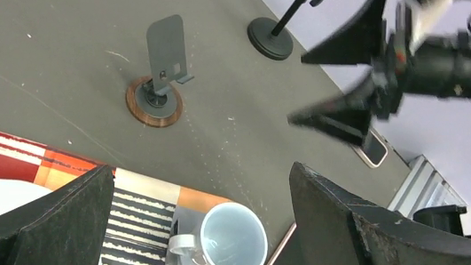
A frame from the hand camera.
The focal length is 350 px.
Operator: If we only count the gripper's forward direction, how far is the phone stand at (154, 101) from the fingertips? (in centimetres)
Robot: 30.1 centimetres
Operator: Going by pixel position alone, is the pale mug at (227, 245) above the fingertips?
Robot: no
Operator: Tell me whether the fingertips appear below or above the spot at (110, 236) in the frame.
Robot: above
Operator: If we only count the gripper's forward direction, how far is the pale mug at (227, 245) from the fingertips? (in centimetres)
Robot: 9.1 centimetres
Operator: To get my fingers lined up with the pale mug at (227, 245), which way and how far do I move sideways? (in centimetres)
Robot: right: 3.6 centimetres
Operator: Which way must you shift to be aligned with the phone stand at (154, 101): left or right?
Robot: left
